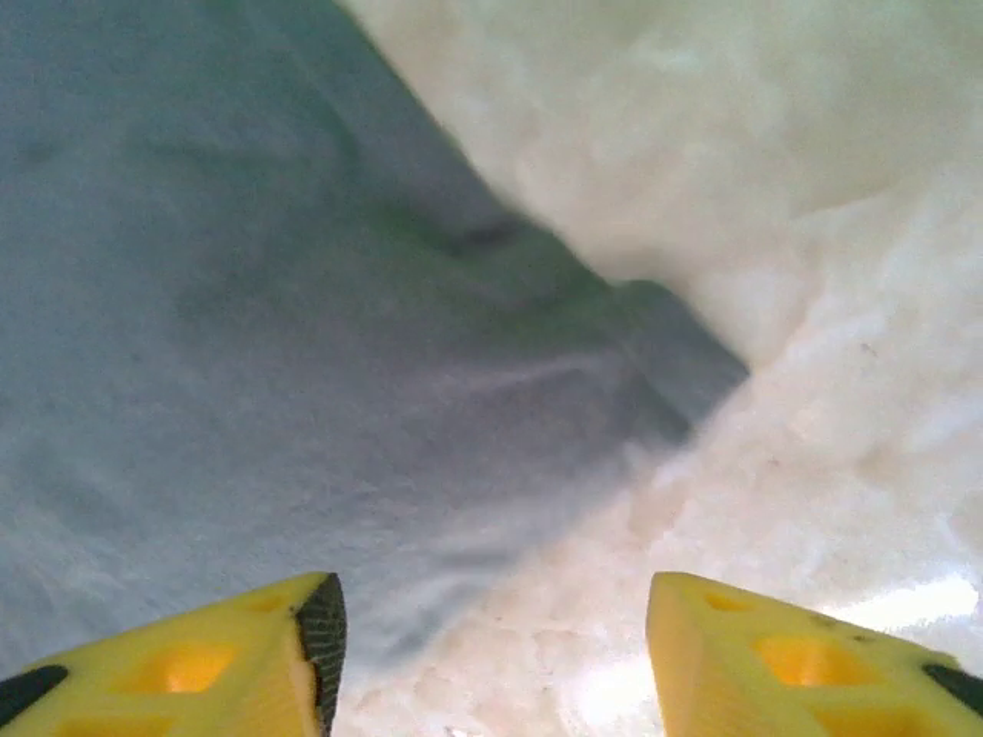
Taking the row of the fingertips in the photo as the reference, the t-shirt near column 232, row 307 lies above it.
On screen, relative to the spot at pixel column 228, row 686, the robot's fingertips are higher.
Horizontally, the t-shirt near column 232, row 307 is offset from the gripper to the left.
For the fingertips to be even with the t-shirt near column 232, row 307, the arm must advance 16 centimeters.
